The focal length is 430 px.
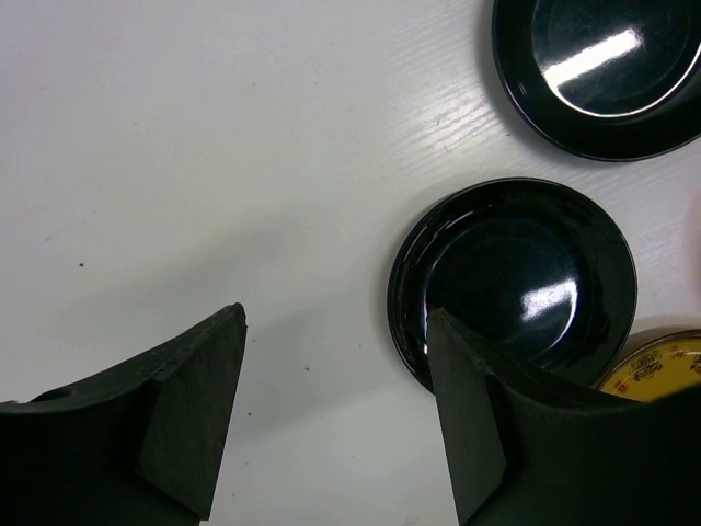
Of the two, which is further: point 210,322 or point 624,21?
point 624,21

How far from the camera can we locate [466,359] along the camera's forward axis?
102 millimetres

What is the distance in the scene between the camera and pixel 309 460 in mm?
306

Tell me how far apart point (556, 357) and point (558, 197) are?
0.338 feet

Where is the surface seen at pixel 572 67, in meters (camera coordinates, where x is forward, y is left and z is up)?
(0.247, -0.127, 0.114)

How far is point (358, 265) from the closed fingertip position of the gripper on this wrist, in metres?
0.130

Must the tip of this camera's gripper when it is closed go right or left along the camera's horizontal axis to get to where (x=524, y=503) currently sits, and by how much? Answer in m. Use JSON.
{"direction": "right", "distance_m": 0.036}

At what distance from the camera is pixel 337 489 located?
1.015 feet

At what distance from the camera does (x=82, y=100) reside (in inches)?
10.43

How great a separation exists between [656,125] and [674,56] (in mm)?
39

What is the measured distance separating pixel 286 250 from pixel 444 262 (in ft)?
0.331

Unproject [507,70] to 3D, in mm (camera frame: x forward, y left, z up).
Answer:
(240, -86, 109)

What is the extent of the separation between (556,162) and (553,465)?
240 millimetres

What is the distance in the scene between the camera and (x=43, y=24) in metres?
0.258

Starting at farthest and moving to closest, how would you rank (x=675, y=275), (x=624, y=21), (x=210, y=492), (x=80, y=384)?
(x=675, y=275) → (x=624, y=21) → (x=210, y=492) → (x=80, y=384)

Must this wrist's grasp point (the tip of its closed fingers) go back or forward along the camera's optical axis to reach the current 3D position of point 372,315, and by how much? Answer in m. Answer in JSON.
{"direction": "forward", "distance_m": 0.134}

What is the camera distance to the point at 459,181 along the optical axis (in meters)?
0.265

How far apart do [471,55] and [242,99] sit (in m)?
0.140

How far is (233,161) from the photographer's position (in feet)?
0.881

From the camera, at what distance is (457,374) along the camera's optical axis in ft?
0.361

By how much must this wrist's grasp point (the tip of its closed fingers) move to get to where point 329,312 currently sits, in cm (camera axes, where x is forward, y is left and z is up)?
(13.5, 1.0, -1.4)

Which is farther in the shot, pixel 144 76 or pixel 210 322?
pixel 144 76

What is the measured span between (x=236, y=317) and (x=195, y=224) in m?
0.159

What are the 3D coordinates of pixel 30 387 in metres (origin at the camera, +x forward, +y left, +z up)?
(0.303, 0.232, -0.088)

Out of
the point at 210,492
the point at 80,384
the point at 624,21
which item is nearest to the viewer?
the point at 80,384

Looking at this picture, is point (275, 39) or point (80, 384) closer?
point (80, 384)

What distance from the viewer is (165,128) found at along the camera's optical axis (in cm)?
26.6
